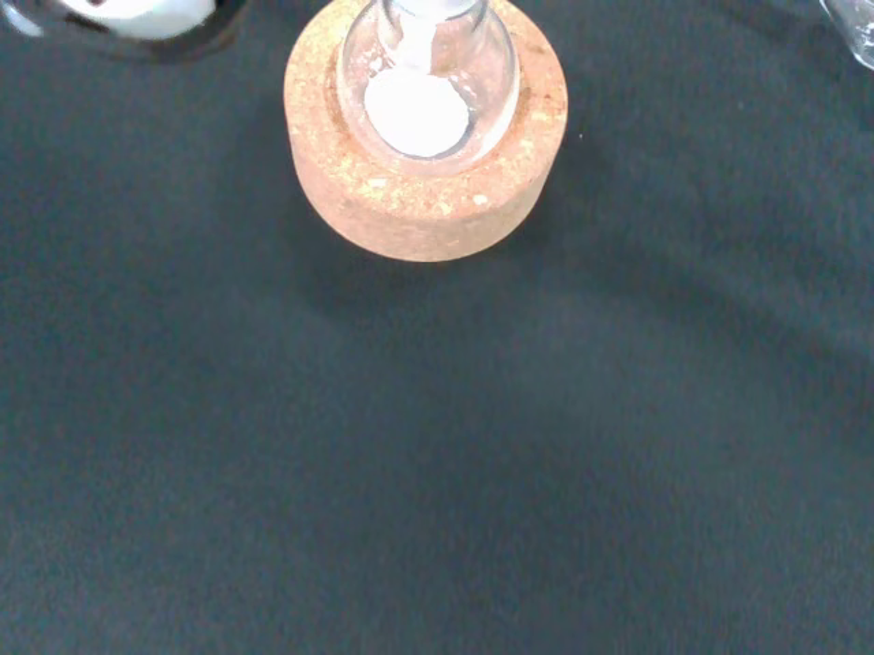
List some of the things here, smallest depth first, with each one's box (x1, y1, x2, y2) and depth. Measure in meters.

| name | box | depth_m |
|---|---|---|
| clear glass flask | [337, 0, 519, 176] | 0.218 |
| round cork stand | [284, 0, 568, 262] | 0.222 |

